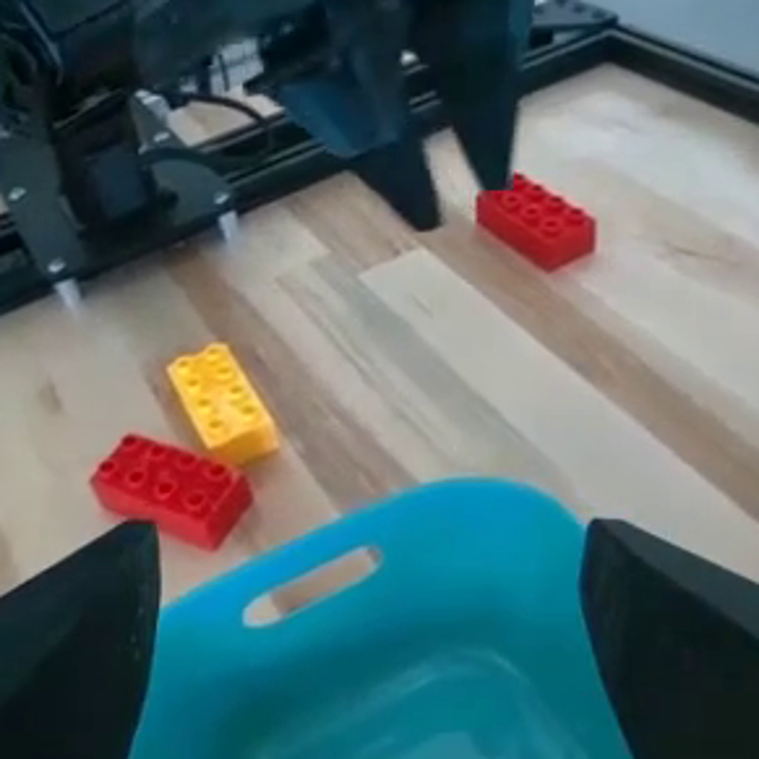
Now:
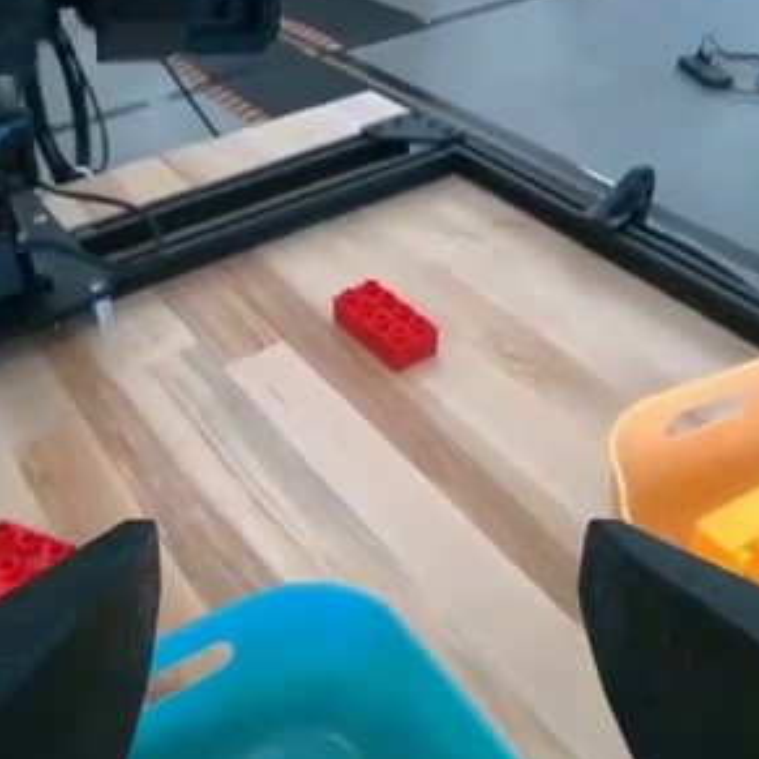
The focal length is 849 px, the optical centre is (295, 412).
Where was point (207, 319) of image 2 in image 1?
[338, 228]
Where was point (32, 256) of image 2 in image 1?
[154, 171]
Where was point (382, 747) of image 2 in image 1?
[550, 668]
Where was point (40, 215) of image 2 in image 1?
[162, 133]
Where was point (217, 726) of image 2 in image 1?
[363, 641]
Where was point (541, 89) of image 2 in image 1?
out of view
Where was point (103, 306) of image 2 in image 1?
[228, 220]
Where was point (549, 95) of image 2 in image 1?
[699, 3]
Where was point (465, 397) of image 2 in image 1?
[630, 295]
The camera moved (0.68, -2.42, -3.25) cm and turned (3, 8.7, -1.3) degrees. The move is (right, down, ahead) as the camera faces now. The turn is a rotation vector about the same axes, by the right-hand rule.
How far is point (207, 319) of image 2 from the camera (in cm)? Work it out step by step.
In image 1: (338, 228)
Lens distortion: small
Without the rotation = (338, 228) rotated by (-3, -8.7, 1.3) degrees = (213, 273)
Disparity in y = 273 − 319 = -46 px
Pixels from centre = 273 − 412 = -139 px
Depth = (focal length × move down − pixels from centre × move ahead) / disparity = (849 × (-2.42) − (-139) × (-3.25)) / (-46) = (-2054.58 − 451.75) / (-46) = -2506.33 / (-46) = 54.5 cm
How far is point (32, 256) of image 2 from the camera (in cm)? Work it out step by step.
In image 1: (154, 171)
Lens distortion: small
Without the rotation = (154, 171) rotated by (-3, -8.7, 1.3) degrees = (25, 206)
Disparity in y = 206 − 256 = -50 px
Pixels from centre = 206 − 412 = -206 px
Depth = (focal length × move down − pixels from centre × move ahead) / disparity = (849 × (-2.42) − (-206) × (-3.25)) / (-50) = (-2054.58 − 669.5) / (-50) = -2724.08 / (-50) = 54.5 cm
